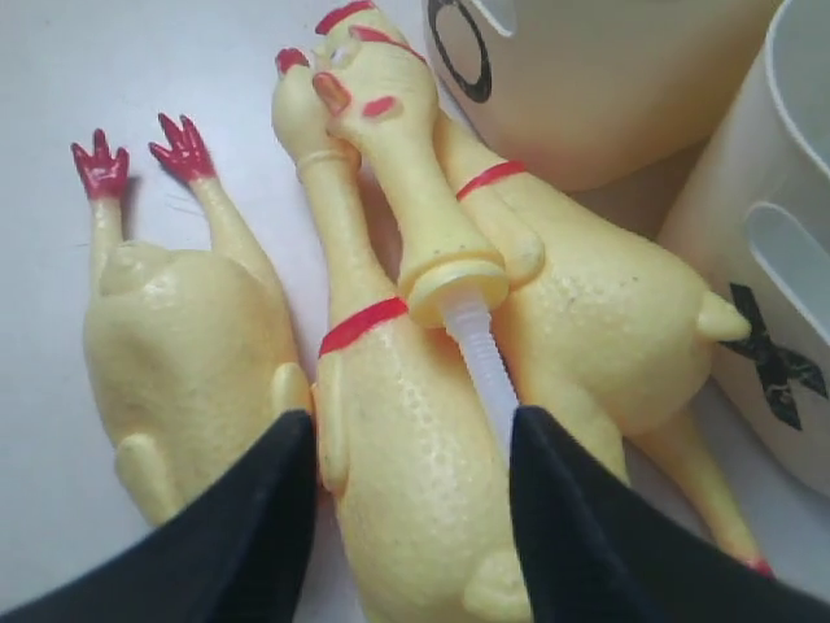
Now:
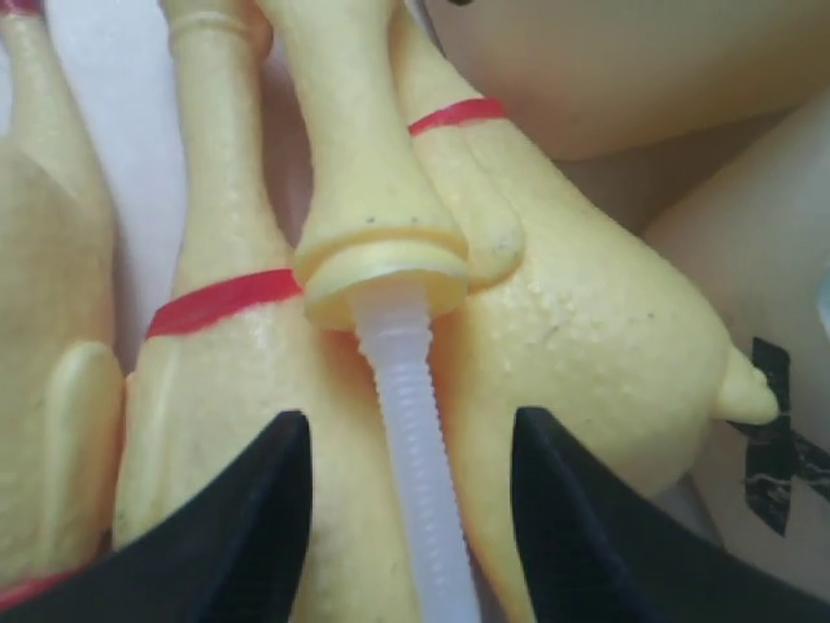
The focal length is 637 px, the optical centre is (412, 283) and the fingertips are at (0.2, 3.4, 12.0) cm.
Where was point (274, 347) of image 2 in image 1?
[397, 344]
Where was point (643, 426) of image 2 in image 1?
[644, 352]
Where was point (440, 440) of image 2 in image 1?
[503, 373]
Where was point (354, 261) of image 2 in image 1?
[431, 278]
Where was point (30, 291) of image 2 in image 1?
[252, 334]
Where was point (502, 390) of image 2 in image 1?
[547, 345]
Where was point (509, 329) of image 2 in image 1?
[544, 306]
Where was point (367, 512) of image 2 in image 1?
[471, 432]
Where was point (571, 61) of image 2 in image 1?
[562, 123]
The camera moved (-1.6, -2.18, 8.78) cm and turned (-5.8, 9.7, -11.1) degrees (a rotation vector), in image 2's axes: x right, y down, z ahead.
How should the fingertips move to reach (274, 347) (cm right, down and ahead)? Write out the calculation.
Same point in image 1: (397, 344)
Lens distortion: small
With the camera's turn undone = (397, 344) rotated by (5.8, -9.7, 11.1) degrees = (283, 265)
Parallax in y = 265 − 347 = -82 px
Pixels from centre = 265 − 283 = -18 px
Depth = (focal length × move down − pixels from centre × move ahead) ÷ parallax = (637 × (-2.18) − (-18) × 8.78) ÷ (-82) = (-1388.66 − (-158.04)) ÷ (-82) = -1230.62 ÷ (-82) = 15.0 cm
Right of the camera = (x − centre x) × depth ÷ focal length = (274 − 412) × 15.0 ÷ 637 = -3.2 cm
Down from the camera = (y − centre y) × depth ÷ focal length = (347 − 283) × 15.0 ÷ 637 = 1.5 cm
Offset = (right, down, depth) − fingertips = (-3.2, 1.5, 15.0) − (0.2, 3.4, 12.0) = (-3.4, -1.9, 3.0) cm
Between the fingers? no
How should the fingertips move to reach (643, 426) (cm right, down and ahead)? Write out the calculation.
Same point in image 1: (644, 352)
Lens distortion: small
With the camera's turn undone = (644, 352) rotated by (5.8, -9.7, 11.1) degrees = (517, 317)
Parallax in x = 517 − 643 = -126 px
Pixels from centre = 517 − 412 = 105 px
Depth = (focal length × move right − pixels from centre × move ahead) ÷ parallax = (637 × (-1.6) − 105 × 8.78) ÷ (-126) = (-1019.2 − 921.9) ÷ (-126) = -1941.1 ÷ (-126) = 15.4 cm
Right of the camera = (x − centre x) × depth ÷ focal length = (643 − 412) × 15.4 ÷ 637 = 5.6 cm
Down from the camera = (y − centre y) × depth ÷ focal length = (426 − 283) × 15.4 ÷ 637 = 3.5 cm
Offset = (right, down, depth) − fingertips = (5.6, 3.5, 15.4) − (0.2, 3.4, 12.0) = (5.4, 0.1, 3.4) cm
Between the fingers? no
